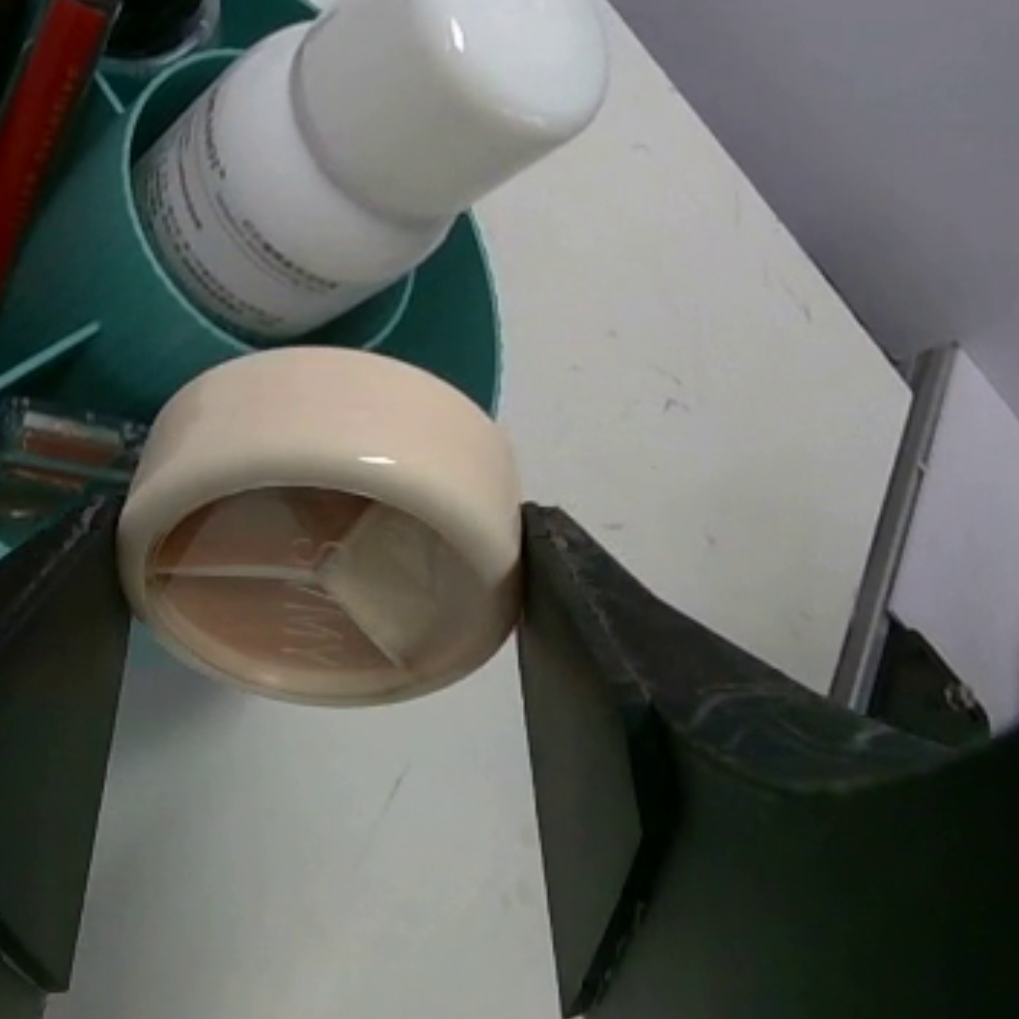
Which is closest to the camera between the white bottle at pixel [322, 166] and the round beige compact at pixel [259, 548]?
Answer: The round beige compact.
